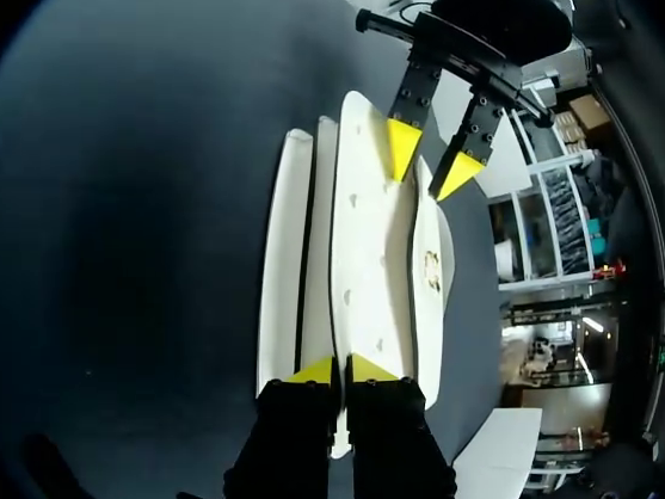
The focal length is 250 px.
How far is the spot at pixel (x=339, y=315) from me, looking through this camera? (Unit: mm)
114 mm
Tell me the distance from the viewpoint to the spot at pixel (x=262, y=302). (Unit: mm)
138 mm
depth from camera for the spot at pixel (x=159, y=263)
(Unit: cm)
10.4 cm
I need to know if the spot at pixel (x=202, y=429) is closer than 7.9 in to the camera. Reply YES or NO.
YES
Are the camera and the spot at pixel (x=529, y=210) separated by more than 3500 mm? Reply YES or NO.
NO
